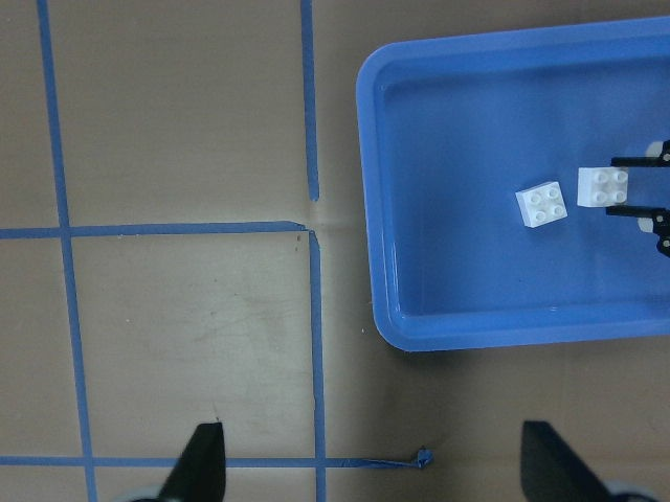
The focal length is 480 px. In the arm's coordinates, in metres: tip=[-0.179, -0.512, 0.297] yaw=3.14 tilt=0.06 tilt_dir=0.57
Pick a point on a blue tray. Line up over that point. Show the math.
Blue tray: pixel (475, 119)
Where the gripper would land: (365, 269)
Gap right in the image ≈ 0.099 m
Gap up in the image ≈ 0.137 m
Image right, in the arm's axes = (cos(yaw), sin(yaw)) = (cos(3.14), sin(3.14)) = (-1.000, 0.002)
Image up, in the arm's axes = (-sin(yaw), cos(yaw)) = (-0.002, -1.000)
Move = gap right · image right + gap up · image up = 0.099 · (-1.000, 0.002) + 0.137 · (-0.002, -1.000) = (-0.099, -0.137) m
Target = tip + move = (-0.179, -0.512) + (-0.099, -0.137) = (-0.278, -0.649) m
Distance to move = √((-0.099)² + (-0.137)²) = 0.169 m
Lined up already (within 0.02 m)? 0.169 ≥ 0.02, so no
